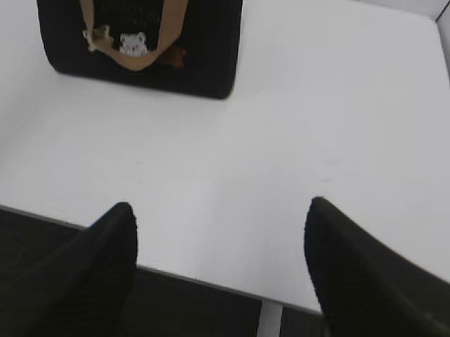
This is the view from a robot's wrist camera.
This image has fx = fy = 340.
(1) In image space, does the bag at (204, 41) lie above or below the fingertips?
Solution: above
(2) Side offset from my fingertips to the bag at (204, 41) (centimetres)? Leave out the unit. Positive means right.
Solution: -1.6
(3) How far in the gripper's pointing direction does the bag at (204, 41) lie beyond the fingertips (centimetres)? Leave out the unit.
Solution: 31.4
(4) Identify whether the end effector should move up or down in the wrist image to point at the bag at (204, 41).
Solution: up
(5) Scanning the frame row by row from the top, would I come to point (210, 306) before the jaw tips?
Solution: no
